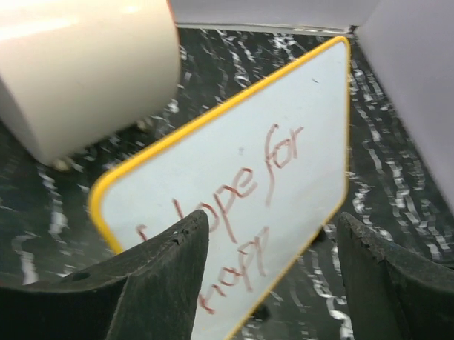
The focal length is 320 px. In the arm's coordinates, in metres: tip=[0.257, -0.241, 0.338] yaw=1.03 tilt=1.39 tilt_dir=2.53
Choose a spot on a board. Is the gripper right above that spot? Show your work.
Board: at (250, 166)
Spot straight below the gripper: (181, 306)
Error right in the picture ~ 0.027 m
Error up in the picture ~ 0.109 m
Picture right, in the arm's axes = (cos(yaw), sin(yaw)) = (cos(1.03), sin(1.03)) = (0.515, 0.857)
Picture up, in the arm's axes = (-sin(yaw), cos(yaw)) = (-0.857, 0.515)
Move = error right * picture right + error up * picture up = 0.027 * (0.515, 0.857) + 0.109 * (-0.857, 0.515) = (-0.080, 0.079) m
Goal = tip + move = (0.257, -0.241) + (-0.080, 0.079) = (0.177, -0.162) m
Distance to move = sqrt((-0.080)**2 + 0.079**2) = 0.112 m
Lined up (within 0.02 m)? 0.112 >= 0.02, so no
